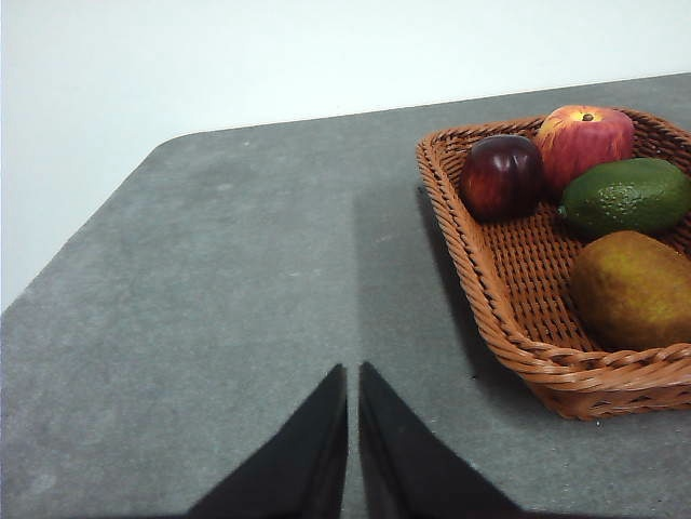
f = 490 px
(1) How much jaw opening does the dark purple fruit at (x=501, y=177) require, in cm? A rough figure will do. Reply in plain English.
Solution: From the image, the width of the dark purple fruit at (x=501, y=177) is estimated at 6 cm.
(2) Work out whether the red fruit at (x=585, y=144) or the golden oval fruit is the more distant one. Reply in plain English.
Solution: Out of the red fruit at (x=585, y=144) and the golden oval fruit, the one further from the camera is the red fruit.
(3) Camera-to-wicker basket range, in cm? A rough figure will do. Reply in plain English.
Solution: From where the picture was taken, the wicker basket is about 21 cm away.
